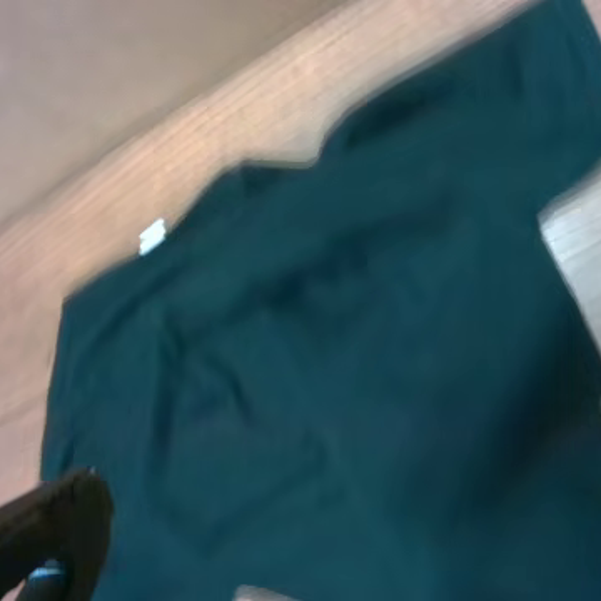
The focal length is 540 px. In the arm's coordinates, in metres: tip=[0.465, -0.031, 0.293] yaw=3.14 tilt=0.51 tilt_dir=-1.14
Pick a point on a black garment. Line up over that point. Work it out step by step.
Black garment: at (331, 378)
Spot straight below the gripper: (460, 360)
Gap right in the picture ≈ -0.095 m
Gap up in the picture ≈ -0.015 m
Picture right, in the arm's axes = (cos(yaw), sin(yaw)) = (cos(3.14), sin(3.14)) = (-1.000, 0.002)
Picture up, in the arm's axes = (-sin(yaw), cos(yaw)) = (-0.002, -1.000)
Move = gap right · picture right + gap up · picture up = -0.095 · (-1.000, 0.002) + (-0.015) · (-0.002, -1.000) = (0.095, 0.015) m
New position = tip + move = (0.465, -0.031) + (0.095, 0.015) = (0.560, -0.016) m
Length of the move = √(0.095² + 0.015²) = 0.096 m
Lined up before moving (within 0.02 m)? 0.096 ≥ 0.02, so no
